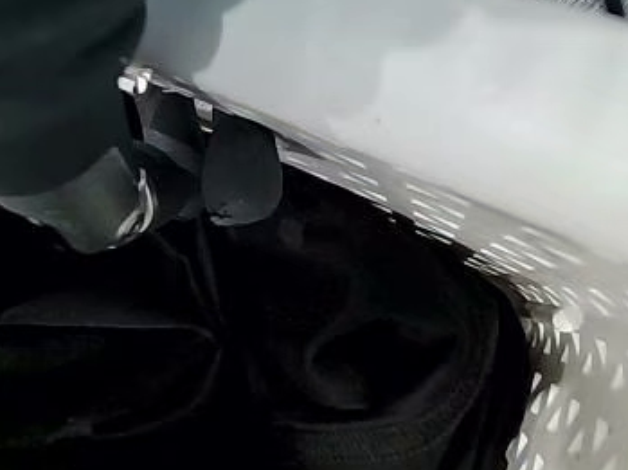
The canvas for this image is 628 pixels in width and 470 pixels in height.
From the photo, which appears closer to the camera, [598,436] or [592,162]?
[592,162]

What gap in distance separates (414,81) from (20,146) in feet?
0.145

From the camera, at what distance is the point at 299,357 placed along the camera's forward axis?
0.489ft

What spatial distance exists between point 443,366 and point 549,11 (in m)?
0.105

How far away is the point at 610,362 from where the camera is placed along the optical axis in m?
0.111

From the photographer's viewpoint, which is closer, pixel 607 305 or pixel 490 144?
pixel 490 144

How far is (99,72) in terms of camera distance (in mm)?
62

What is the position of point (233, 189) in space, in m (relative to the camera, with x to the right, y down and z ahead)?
(-0.015, -0.008, 0.105)

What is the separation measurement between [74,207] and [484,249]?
73 millimetres

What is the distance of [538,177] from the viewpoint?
2.47 inches

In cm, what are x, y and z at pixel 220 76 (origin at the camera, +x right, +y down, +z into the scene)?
(-1.2, -2.0, 7.0)

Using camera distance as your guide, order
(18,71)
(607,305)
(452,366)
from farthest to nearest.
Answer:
1. (452,366)
2. (607,305)
3. (18,71)

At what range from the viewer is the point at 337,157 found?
0.081 metres

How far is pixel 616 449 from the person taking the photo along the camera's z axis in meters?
0.104

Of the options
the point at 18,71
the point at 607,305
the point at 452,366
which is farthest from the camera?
the point at 452,366

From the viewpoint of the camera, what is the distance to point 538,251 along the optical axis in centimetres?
8.3

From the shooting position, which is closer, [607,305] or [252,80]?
[252,80]

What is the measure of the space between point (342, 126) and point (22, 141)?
3.7cm

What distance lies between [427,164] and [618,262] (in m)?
0.025

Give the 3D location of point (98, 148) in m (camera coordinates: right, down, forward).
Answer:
(-0.027, -0.011, 0.068)

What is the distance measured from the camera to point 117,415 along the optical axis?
5.43 inches

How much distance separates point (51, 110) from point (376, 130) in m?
0.037

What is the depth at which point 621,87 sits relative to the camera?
0.186 feet
